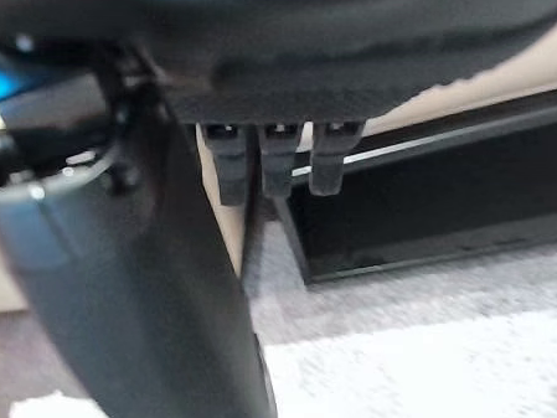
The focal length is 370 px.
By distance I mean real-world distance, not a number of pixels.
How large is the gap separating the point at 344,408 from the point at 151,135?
0.43 metres

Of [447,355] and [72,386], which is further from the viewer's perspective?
[72,386]

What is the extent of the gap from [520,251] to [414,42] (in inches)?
20.44

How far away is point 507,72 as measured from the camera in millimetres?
343

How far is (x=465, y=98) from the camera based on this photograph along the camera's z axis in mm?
361

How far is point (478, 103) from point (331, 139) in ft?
0.98

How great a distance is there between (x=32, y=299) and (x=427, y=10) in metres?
0.07

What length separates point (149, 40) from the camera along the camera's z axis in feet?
0.15

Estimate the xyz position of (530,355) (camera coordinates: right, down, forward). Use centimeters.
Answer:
(25.6, 15.0, 40.1)

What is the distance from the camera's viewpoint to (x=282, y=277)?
0.55 metres

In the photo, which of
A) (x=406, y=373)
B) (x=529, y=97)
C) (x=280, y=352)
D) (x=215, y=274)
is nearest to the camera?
(x=215, y=274)

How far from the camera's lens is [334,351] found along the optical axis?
45.1 cm

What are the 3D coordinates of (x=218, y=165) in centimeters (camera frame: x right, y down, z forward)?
(-2.3, -1.7, 13.9)

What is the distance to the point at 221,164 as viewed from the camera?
13.9cm

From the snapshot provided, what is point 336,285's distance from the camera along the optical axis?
1.688 feet

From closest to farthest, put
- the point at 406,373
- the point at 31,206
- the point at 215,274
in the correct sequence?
1. the point at 31,206
2. the point at 215,274
3. the point at 406,373

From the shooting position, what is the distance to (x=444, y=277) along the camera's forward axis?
0.48 m

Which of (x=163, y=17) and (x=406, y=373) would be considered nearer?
(x=163, y=17)

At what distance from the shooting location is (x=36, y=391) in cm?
51.7

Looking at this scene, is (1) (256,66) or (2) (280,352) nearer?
(1) (256,66)

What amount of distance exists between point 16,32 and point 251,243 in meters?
0.57

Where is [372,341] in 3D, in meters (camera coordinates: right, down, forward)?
(0.110, 0.157, 0.448)

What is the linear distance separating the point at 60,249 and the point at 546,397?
466 millimetres
